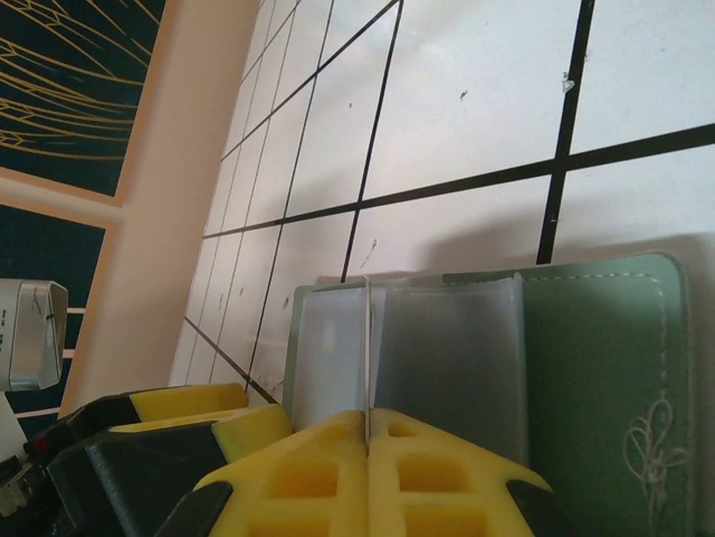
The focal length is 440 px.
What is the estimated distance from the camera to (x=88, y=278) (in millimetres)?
553

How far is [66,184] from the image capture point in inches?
21.25

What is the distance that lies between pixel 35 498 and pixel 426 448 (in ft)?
0.509

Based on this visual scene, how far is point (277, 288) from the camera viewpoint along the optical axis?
10.26 inches

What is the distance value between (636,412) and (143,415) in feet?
0.769

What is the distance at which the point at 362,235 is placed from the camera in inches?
7.16

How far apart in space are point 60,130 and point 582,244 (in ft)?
2.055

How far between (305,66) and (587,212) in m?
0.271

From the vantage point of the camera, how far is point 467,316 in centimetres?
10.6

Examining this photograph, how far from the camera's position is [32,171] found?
524 mm

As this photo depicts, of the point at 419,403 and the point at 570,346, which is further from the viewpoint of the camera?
the point at 419,403

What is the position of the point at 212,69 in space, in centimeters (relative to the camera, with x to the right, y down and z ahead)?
(-20.0, -28.1, 60.7)

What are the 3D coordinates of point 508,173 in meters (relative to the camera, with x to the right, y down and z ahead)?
(0.040, -0.026, 0.117)

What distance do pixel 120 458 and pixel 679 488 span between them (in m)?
0.138

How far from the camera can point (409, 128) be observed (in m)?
0.168

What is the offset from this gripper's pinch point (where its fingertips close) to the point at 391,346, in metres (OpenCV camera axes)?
(0.008, -0.013, 0.035)

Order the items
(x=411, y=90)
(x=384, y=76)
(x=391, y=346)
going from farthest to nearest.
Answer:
1. (x=384, y=76)
2. (x=411, y=90)
3. (x=391, y=346)

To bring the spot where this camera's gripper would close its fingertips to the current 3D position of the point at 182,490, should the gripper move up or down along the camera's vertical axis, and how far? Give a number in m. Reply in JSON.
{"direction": "down", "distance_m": 0.033}

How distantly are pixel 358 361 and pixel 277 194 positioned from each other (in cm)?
19.1

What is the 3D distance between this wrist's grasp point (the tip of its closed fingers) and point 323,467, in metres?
0.024

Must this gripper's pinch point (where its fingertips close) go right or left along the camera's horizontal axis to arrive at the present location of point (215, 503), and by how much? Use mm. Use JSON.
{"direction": "left", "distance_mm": 21}

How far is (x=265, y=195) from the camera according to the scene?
1.092 ft

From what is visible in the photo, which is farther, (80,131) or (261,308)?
(80,131)

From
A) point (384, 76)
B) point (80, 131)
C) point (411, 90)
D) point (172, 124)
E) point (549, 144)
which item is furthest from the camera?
point (172, 124)

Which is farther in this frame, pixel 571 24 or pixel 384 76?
pixel 384 76

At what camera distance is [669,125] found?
0.083 metres

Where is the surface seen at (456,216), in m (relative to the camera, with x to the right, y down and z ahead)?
(0.030, -0.017, 0.133)
